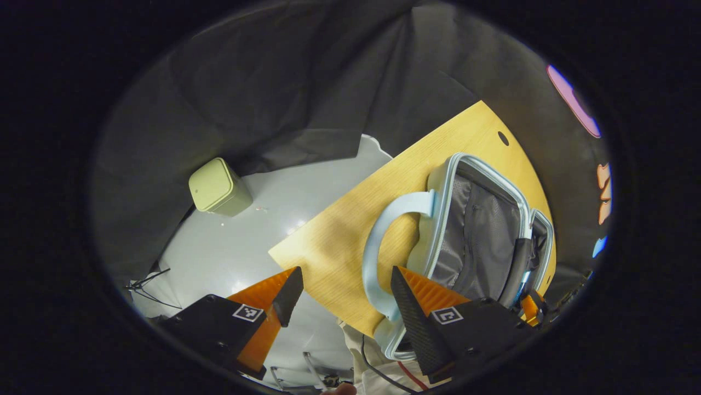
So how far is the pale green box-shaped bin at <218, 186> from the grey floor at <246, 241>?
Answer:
42.1 cm
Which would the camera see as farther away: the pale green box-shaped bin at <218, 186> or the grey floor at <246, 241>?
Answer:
The grey floor
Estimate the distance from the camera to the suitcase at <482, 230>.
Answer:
19.9 cm
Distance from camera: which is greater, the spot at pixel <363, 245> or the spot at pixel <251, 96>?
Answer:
The spot at pixel <251, 96>
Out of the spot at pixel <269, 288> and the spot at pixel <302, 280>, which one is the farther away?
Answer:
The spot at pixel <302, 280>
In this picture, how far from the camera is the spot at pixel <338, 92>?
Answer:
58.6 cm
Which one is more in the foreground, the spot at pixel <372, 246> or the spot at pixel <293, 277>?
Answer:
The spot at pixel <293, 277>
